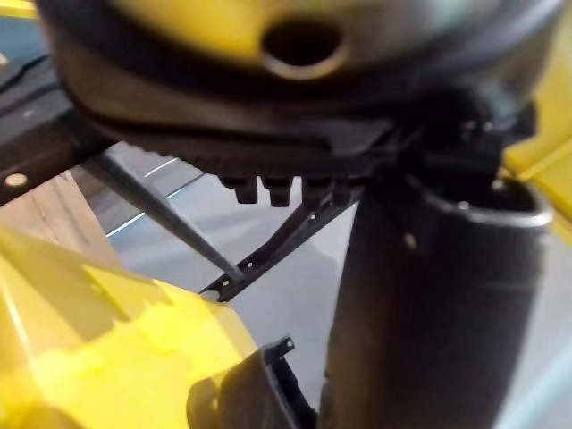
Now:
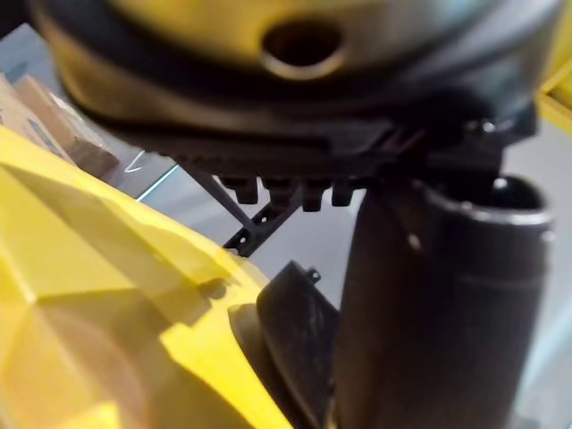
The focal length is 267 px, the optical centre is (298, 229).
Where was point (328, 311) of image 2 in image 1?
[279, 416]
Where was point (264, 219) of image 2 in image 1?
[249, 264]
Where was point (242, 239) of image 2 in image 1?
[225, 282]
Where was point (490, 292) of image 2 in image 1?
on the gripper
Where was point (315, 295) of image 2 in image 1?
[271, 394]
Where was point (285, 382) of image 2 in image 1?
out of view
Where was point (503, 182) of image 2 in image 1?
on the gripper
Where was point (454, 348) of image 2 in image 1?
on the gripper
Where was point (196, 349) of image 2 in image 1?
out of view
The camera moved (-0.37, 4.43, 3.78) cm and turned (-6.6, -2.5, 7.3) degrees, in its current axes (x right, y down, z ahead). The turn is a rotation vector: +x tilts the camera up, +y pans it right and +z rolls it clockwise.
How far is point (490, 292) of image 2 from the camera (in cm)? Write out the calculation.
Same point in image 1: it moves with the camera, so can't triangulate
Depth by eye ≈ 4.6 cm
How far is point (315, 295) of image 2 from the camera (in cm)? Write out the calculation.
Same point in image 1: (271, 394)
Lens distortion: small
With the camera's turn undone = (271, 394) rotated by (6.6, 2.5, -7.3) degrees = (302, 355)
Disparity in y = 355 - 295 = 60 px
Pixels from centre = 355 - 229 = 126 px
Depth = (focal length × move down - pixels from centre × move ahead) / disparity = (267 × 4.43 - 126 × 3.78) / 60 = (1182.81 - 476.28) / 60 = 706.53 / 60 = 11.8 cm
